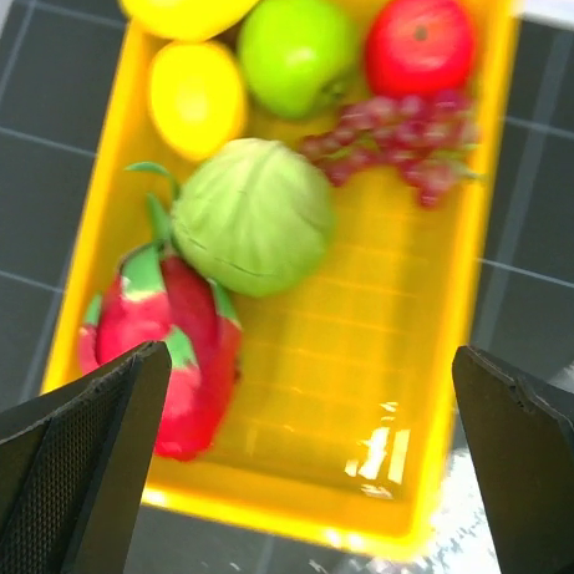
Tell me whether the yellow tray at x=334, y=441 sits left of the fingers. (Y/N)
N

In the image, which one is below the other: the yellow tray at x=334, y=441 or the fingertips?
The yellow tray at x=334, y=441 appears below the fingertips in the image.

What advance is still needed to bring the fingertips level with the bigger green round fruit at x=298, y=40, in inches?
Something like 9.1 in.

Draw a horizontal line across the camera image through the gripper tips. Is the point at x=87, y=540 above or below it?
In the camera image, the point at x=87, y=540 is below the gripper tips.

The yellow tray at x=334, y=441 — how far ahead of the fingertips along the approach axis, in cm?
That'd be 5.9 cm.

